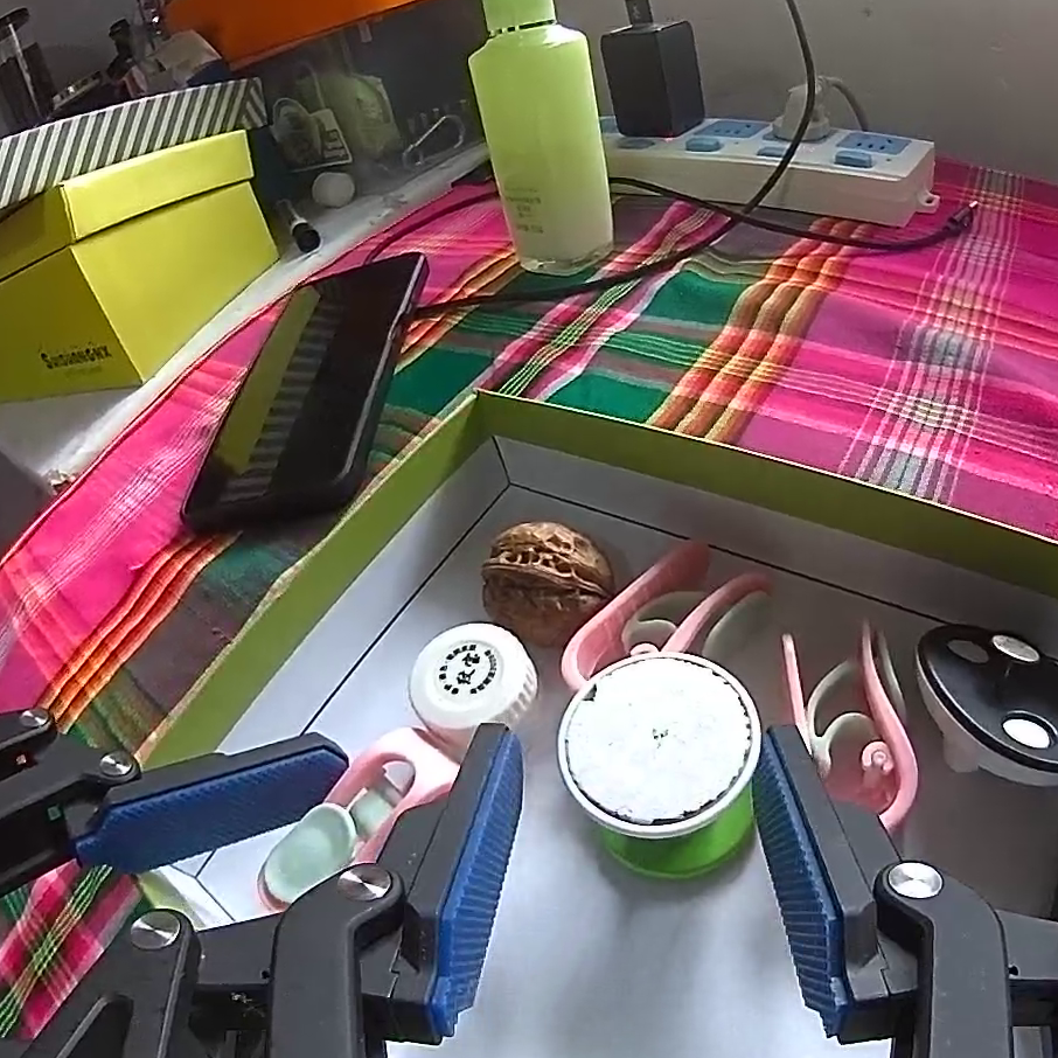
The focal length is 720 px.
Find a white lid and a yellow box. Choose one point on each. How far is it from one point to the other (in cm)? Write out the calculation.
White lid: pixel (475, 675), depth ≈ 14.6 cm
Yellow box: pixel (99, 279), depth ≈ 28.4 cm
Difference across the image ≈ 30.6 cm
Depth difference = 28.4 - 14.6 = 13.8 cm
Distance = √(difference across the image² + depth difference²) = √(30.6² + 13.8²) = 33.6 cm
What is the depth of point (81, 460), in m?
0.294
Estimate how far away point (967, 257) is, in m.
0.271
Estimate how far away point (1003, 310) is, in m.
0.239
